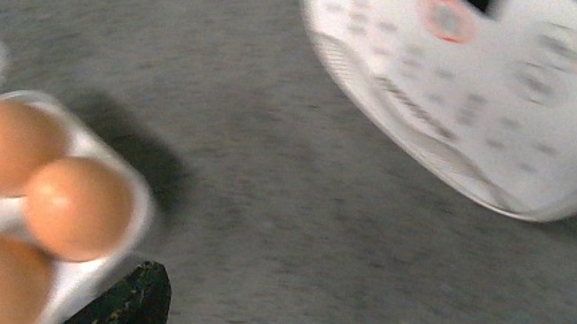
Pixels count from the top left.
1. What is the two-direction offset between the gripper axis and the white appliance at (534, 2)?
4.7 centimetres right / 3.4 centimetres up
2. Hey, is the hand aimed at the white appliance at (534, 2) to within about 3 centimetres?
no
